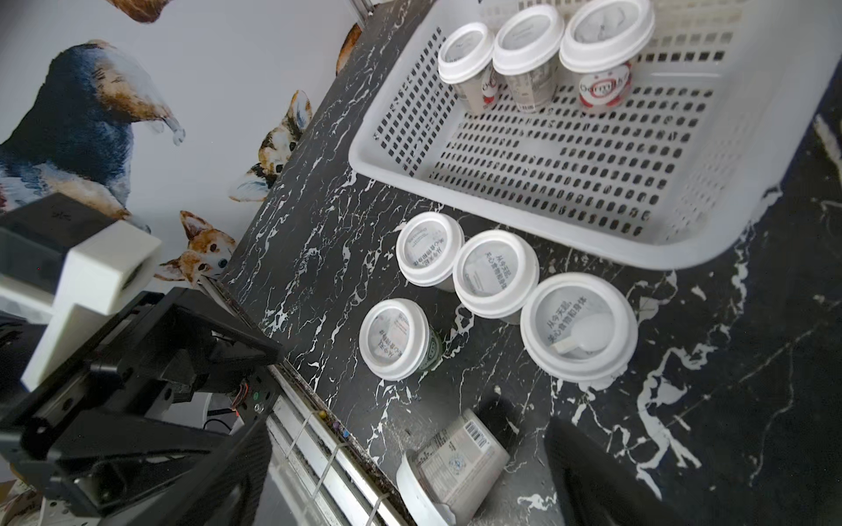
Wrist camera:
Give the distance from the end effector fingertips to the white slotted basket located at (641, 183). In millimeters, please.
309 millimetres
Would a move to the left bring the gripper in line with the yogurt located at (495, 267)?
no
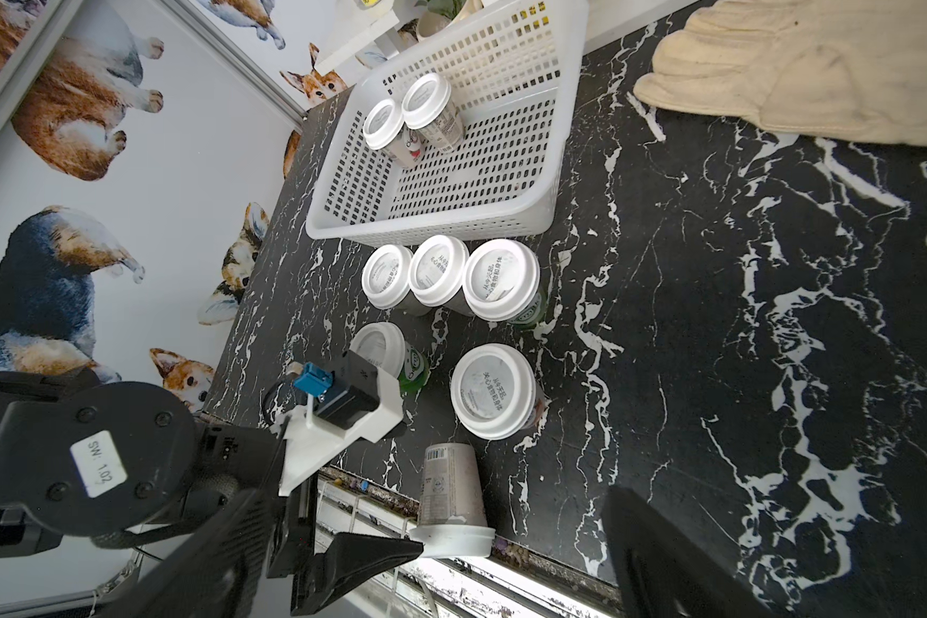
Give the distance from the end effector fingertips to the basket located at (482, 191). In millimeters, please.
413 millimetres
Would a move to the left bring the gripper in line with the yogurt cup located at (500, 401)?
no
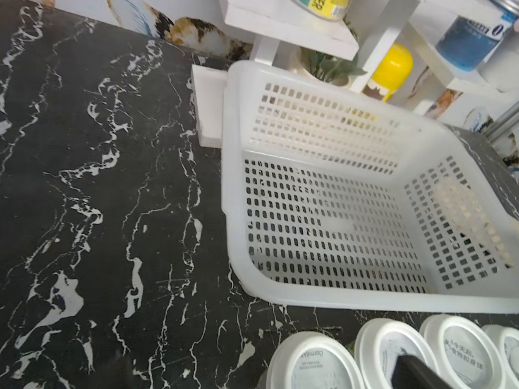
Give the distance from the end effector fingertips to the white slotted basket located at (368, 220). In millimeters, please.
340 millimetres
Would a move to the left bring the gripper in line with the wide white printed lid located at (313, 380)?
no
